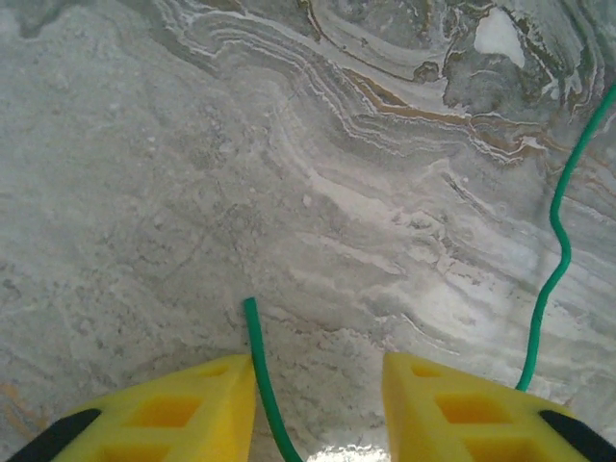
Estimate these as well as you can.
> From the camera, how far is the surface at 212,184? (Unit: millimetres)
93 mm
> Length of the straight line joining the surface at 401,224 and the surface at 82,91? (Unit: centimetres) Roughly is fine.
9 cm
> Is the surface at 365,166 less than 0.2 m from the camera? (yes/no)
Yes
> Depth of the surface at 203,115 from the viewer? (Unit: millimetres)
93 mm
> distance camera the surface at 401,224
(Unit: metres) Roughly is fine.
0.11 m
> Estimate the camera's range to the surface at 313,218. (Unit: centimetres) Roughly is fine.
10 cm
